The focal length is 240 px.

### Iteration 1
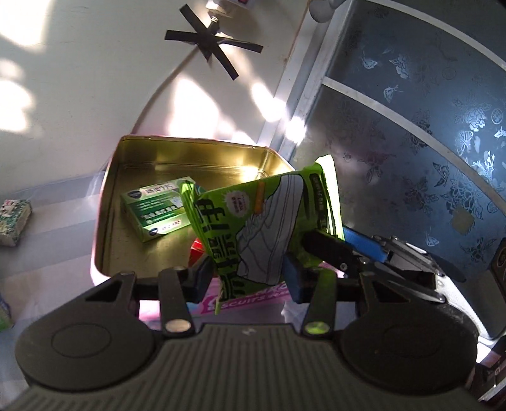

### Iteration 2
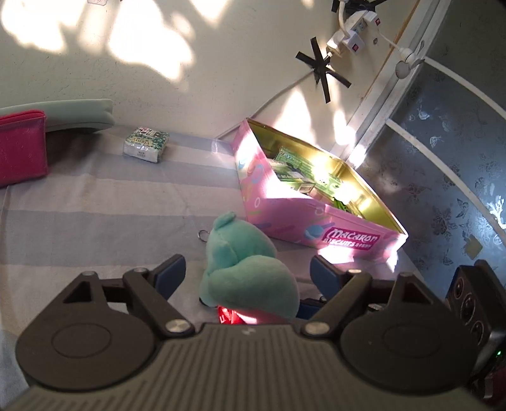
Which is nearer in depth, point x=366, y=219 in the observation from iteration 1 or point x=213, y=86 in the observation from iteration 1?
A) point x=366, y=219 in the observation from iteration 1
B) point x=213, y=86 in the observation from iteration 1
B
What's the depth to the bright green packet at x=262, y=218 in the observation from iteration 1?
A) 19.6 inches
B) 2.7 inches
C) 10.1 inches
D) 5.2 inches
D

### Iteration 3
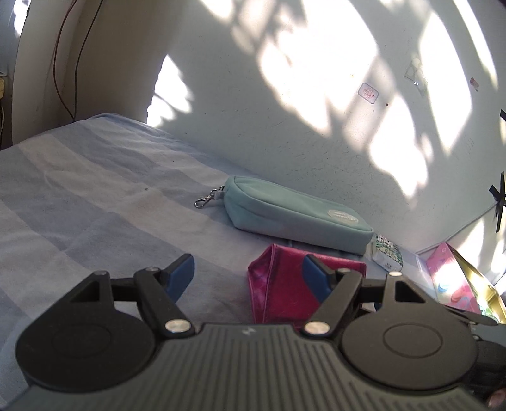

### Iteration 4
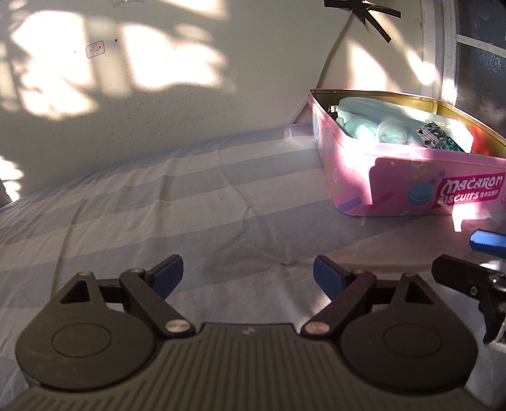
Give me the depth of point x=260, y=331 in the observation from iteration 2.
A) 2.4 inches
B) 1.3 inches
A
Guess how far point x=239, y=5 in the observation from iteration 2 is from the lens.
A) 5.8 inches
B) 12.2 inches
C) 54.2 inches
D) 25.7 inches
B
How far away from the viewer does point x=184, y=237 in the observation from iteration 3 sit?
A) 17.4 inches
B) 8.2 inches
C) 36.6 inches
B
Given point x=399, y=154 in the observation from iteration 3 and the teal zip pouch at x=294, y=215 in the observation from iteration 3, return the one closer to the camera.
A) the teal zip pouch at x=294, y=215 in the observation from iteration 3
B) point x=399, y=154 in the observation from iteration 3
A
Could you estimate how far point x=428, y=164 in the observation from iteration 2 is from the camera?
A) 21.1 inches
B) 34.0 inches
A
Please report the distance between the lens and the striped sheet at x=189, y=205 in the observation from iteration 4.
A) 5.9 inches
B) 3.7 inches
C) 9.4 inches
C
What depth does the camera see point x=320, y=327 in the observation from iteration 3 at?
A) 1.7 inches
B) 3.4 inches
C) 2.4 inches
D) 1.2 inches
C
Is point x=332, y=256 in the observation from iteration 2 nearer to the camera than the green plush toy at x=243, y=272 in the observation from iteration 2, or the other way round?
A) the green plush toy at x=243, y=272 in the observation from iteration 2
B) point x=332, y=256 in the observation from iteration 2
A
